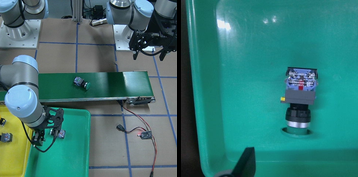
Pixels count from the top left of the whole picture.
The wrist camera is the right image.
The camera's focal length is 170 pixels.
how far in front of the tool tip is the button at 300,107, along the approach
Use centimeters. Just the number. 3.1
